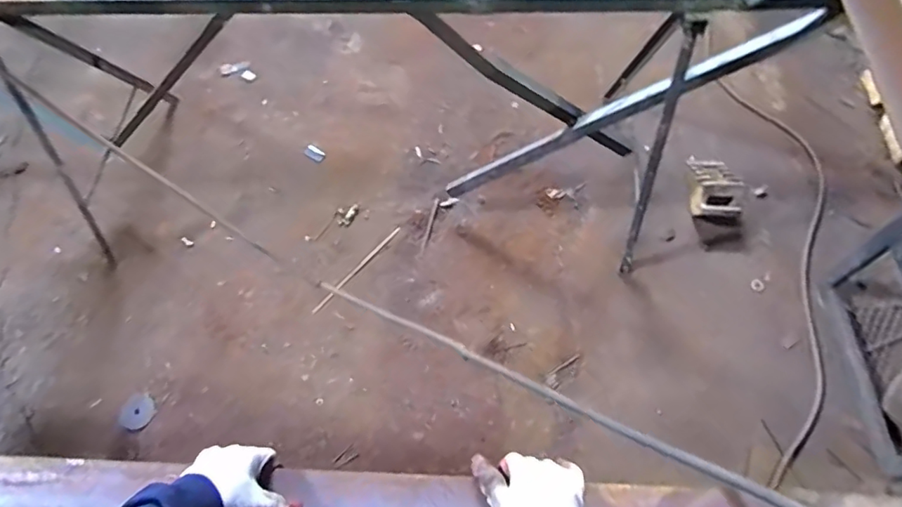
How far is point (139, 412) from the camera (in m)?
1.459
